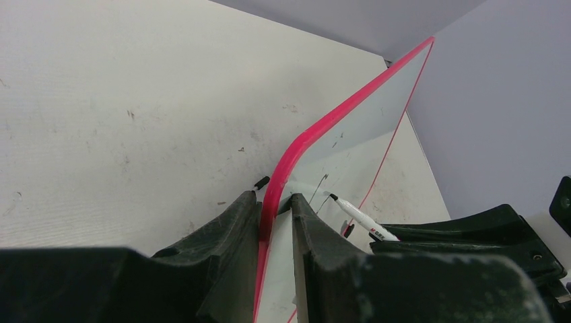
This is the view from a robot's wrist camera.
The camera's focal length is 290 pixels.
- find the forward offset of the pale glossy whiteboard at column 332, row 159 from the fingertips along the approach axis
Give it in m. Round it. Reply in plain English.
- The forward distance from the fingertips along the gripper's pointing direction to the pale glossy whiteboard at column 332, row 159 is 0.03 metres.
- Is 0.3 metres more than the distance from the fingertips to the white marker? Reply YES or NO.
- YES.
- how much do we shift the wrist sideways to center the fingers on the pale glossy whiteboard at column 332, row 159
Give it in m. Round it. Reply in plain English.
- Lining my fingers up with the pale glossy whiteboard at column 332, row 159 takes a sideways move of 0.03 metres right.
